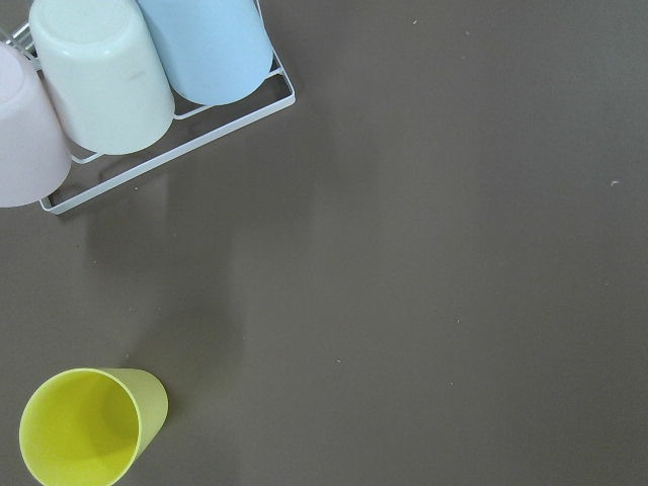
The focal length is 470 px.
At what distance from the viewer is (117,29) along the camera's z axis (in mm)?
252

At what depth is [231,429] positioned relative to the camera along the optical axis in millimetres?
368

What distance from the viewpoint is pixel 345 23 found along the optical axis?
41.5 centimetres

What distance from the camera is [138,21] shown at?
0.258 metres

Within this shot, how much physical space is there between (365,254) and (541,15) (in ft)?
0.871

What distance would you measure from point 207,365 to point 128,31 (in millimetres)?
243

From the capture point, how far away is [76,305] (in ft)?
1.252

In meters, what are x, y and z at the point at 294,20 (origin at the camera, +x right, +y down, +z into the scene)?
(-0.027, -0.199, 0.415)

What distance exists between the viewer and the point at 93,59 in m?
0.251

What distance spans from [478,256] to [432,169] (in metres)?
0.082

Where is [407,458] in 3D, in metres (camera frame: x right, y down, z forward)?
(0.064, 0.164, 0.364)

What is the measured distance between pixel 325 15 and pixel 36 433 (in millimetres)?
391

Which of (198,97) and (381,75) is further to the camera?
(381,75)

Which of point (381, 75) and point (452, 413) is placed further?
point (381, 75)

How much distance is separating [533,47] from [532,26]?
1.9cm

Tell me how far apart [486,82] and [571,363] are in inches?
9.62

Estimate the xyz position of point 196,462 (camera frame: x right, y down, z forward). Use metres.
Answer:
(-0.099, 0.168, 0.364)

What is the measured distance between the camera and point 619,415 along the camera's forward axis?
368 millimetres

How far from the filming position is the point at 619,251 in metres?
0.386

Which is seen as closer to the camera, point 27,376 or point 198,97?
point 198,97

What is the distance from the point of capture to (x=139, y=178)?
0.396 metres
